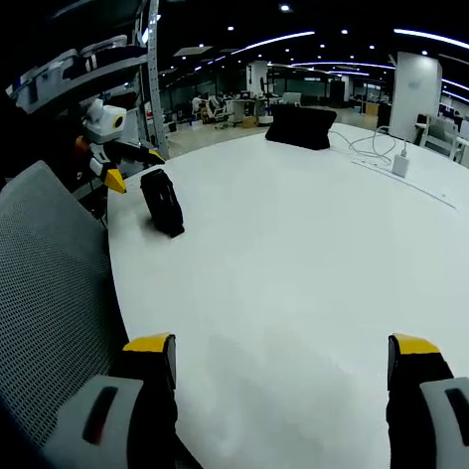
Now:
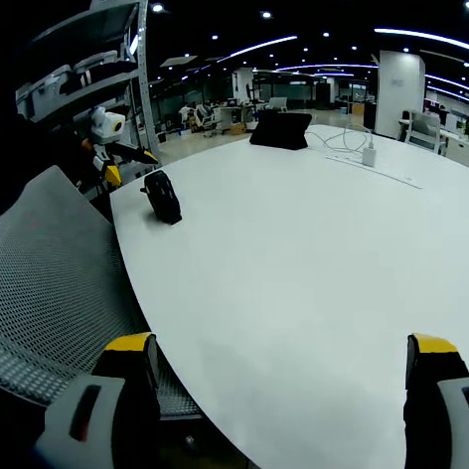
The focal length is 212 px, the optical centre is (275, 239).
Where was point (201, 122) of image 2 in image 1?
[212, 114]
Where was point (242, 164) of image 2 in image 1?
[258, 163]
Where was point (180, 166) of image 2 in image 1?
[188, 160]
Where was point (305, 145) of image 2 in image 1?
[327, 146]
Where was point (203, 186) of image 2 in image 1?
[212, 187]
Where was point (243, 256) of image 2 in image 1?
[262, 292]
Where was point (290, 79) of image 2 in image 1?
[305, 75]
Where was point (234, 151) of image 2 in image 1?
[249, 147]
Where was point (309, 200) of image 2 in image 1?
[339, 215]
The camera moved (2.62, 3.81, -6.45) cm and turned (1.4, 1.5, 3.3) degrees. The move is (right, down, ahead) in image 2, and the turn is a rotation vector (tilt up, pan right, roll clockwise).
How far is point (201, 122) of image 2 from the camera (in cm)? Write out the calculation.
Match in image 1: (212, 114)
Lens distortion: too large to triangulate
Depth by eye ≈ 502.2 cm
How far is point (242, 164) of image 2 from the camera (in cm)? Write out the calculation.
Match in image 1: (258, 163)
Lens distortion: small
Without the rotation = (258, 163) rotated by (-1.4, -1.5, -3.3) degrees = (248, 170)
Shift in x = 248 - 242 = 6 px, too small to triangulate
Depth by eye ≈ 57.1 cm
